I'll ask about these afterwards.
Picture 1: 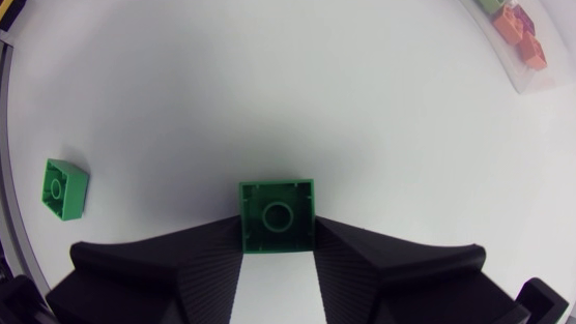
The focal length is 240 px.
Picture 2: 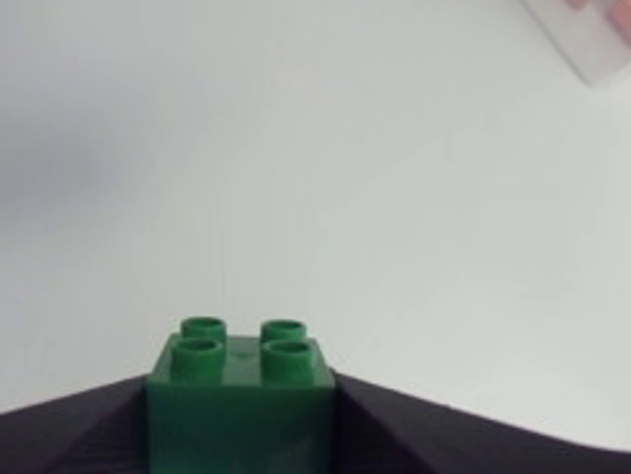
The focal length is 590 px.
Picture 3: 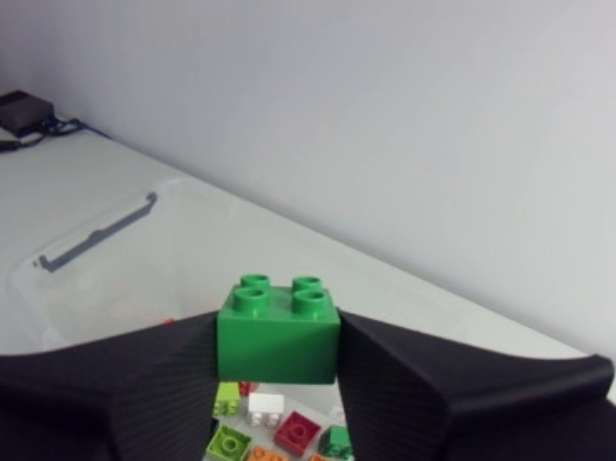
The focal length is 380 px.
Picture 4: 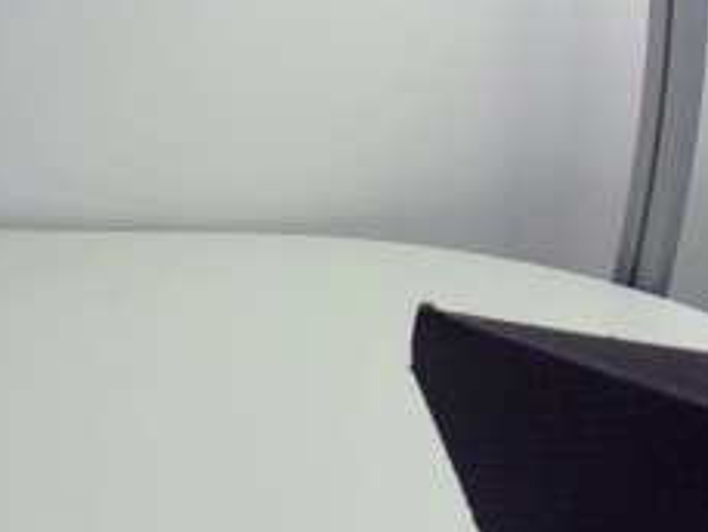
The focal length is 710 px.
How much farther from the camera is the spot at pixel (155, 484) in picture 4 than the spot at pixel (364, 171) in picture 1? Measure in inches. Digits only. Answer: 9.9
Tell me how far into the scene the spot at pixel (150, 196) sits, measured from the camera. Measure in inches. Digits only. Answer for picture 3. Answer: 11.9
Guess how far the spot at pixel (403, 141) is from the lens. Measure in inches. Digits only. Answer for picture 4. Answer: 33.7
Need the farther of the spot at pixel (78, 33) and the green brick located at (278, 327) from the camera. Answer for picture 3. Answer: spot at pixel (78, 33)
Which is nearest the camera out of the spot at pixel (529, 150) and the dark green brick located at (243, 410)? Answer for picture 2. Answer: dark green brick located at (243, 410)
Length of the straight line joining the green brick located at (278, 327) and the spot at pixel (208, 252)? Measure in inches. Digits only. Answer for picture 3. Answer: 10.1
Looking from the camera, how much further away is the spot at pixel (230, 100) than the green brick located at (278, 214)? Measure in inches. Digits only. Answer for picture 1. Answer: 0.9
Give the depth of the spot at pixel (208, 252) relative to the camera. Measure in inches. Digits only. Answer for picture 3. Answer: 13.1
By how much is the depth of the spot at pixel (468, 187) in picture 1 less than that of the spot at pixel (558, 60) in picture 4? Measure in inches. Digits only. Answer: 30.0
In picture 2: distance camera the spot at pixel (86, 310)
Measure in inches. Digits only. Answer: 9.7
